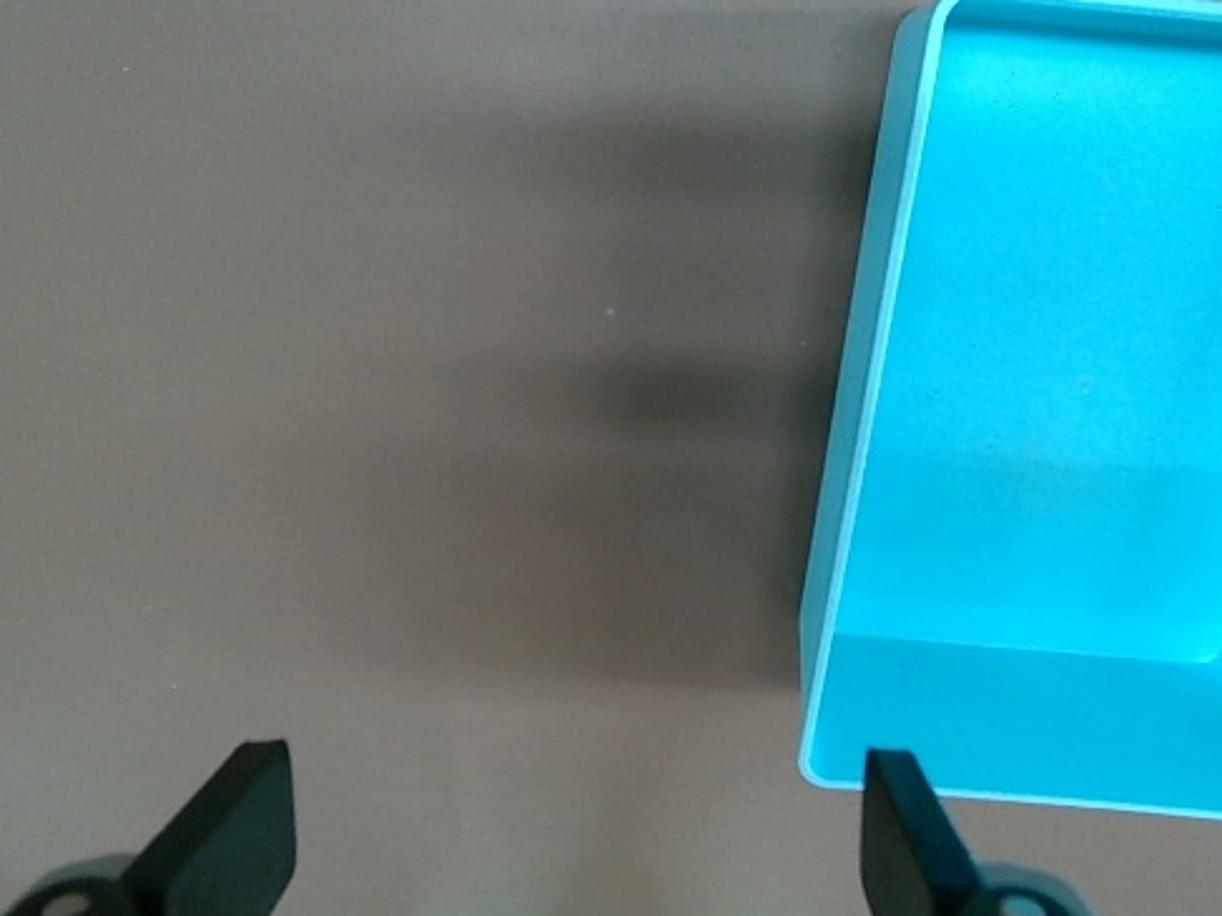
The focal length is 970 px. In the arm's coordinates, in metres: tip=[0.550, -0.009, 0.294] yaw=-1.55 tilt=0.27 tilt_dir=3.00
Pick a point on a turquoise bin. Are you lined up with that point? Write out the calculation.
Turquoise bin: pixel (1127, 568)
Spot straight below the gripper: (649, 306)
Error right in the image ≈ 0.236 m
Error up in the image ≈ -0.133 m
Image right, in the arm's axes = (cos(yaw), sin(yaw)) = (cos(-1.55), sin(-1.55)) = (0.021, -1.000)
Image up, in the arm's axes = (-sin(yaw), cos(yaw)) = (1.000, 0.021)
Move = error right × image right + error up × image up = 0.236 × (0.021, -1.000) + (-0.133) × (1.000, 0.021) = (-0.128, -0.239) m
New position = tip + move = (0.550, -0.009) + (-0.128, -0.239) = (0.422, -0.248) m
Distance to move = √((-0.128)² + (-0.239)²) = 0.271 m
Lined up (within 0.02 m)? 0.271 ≥ 0.02, so no
